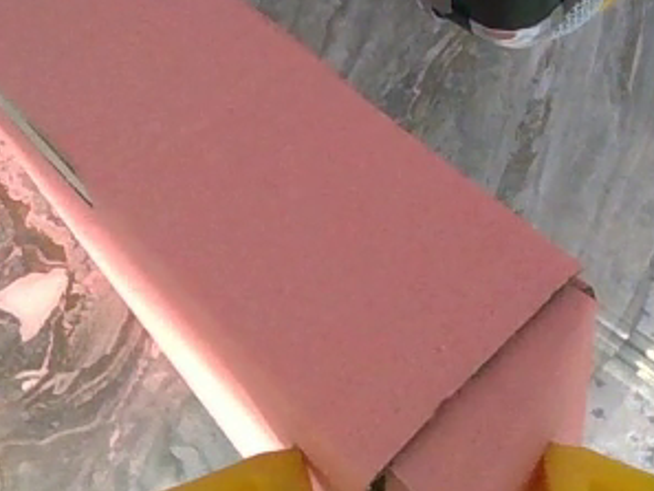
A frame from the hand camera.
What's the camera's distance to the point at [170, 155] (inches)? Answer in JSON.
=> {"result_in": 3.9}
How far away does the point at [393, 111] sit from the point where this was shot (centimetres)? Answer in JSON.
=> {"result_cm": 29.1}
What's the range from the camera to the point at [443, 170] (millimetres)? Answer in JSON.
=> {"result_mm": 92}
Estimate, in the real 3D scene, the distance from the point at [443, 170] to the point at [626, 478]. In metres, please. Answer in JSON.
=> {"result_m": 0.035}
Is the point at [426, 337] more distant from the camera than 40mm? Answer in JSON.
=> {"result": true}
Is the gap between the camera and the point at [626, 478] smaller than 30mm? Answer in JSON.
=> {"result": false}
